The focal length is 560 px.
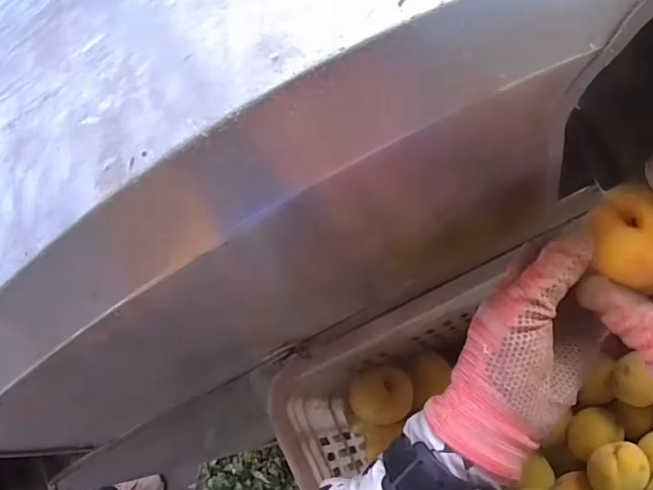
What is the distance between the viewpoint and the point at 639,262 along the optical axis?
25.4cm

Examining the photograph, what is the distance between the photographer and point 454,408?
0.277 m

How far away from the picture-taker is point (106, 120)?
0.234 metres

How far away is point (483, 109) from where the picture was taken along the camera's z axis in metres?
0.217

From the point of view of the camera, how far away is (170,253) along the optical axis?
0.236 metres

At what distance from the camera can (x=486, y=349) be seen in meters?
0.274

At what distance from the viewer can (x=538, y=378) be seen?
269 mm

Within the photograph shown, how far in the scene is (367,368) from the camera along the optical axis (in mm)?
555
